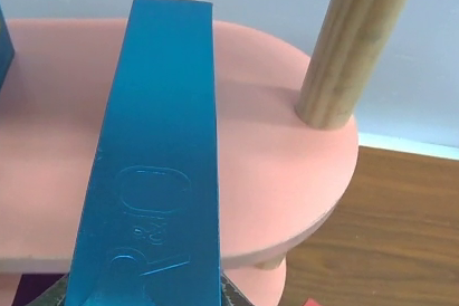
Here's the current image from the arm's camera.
Am I, at my fingertips, closer than 3 inches to the wooden post near [361, 28]? Yes or no?
No
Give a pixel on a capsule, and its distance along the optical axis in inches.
Not in frame
